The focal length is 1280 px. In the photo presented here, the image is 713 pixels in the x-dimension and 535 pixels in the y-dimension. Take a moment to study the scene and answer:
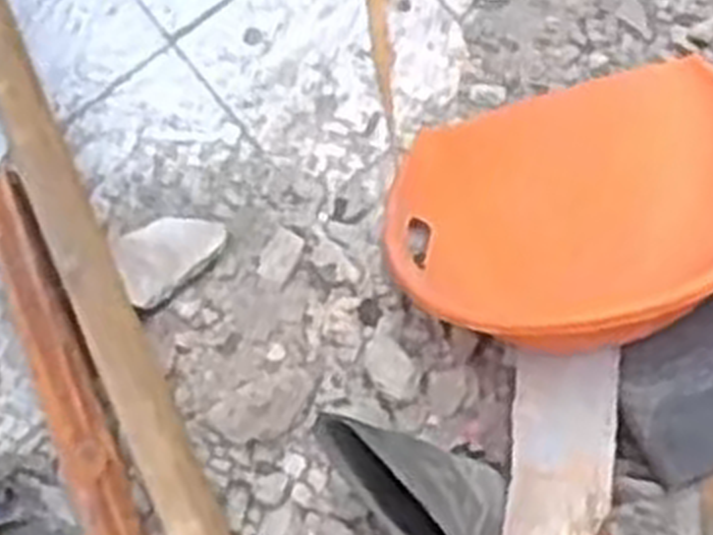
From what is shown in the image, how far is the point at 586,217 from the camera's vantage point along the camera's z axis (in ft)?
5.17

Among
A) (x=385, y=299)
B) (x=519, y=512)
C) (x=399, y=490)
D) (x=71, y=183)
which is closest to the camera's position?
(x=399, y=490)

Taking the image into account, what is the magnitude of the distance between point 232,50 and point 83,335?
0.45 meters

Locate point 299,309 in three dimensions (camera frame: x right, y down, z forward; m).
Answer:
(-0.066, 0.050, 1.550)

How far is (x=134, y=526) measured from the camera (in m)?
1.51

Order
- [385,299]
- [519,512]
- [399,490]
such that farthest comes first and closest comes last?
[385,299]
[519,512]
[399,490]

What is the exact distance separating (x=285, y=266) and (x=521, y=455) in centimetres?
41.0

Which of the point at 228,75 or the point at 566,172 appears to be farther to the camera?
the point at 228,75

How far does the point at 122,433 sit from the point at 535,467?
0.47 meters

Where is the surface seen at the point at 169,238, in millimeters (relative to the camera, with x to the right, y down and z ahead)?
(-230, -37, 1635)

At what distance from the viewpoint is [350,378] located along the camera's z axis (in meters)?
1.49

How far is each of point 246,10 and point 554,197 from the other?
1.726 feet

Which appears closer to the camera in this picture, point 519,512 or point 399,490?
point 399,490

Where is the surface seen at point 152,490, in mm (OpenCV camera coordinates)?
(-224, 246, 1476)

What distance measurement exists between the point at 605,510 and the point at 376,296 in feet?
1.21

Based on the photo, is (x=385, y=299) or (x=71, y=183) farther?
(x=71, y=183)

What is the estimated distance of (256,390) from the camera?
1.48 metres

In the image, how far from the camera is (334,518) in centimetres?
149.9

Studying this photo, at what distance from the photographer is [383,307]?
1.52 metres

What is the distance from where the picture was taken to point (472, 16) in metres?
1.73

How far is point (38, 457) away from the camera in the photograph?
5.383 ft

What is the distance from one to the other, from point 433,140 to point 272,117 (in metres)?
0.24

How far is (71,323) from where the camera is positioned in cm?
160.6
